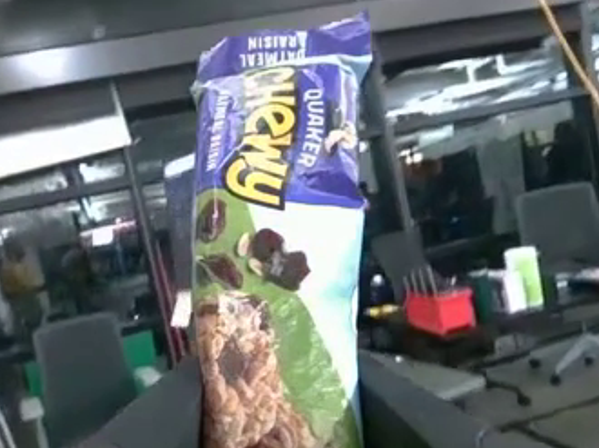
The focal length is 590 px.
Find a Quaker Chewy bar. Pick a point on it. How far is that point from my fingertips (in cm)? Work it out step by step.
Where the fingertips would meet: pixel (270, 379), depth ≈ 10.9 cm
Quaker Chewy bar: pixel (276, 86), depth ≈ 10.8 cm
Ahead = object depth − fingertip depth = 10.8 − 10.9 = -0.1 cm
Right of the fingertips ≈ 0.1 cm
Down from the fingertips ≈ -5.4 cm
Total distance = √(ahead² + right² + down²) = √((-0.1)² + 0.1² + (-5.4)²) = 5.4 cm
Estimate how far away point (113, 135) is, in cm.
308.6
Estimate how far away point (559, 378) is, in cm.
323.4
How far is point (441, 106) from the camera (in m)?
3.66
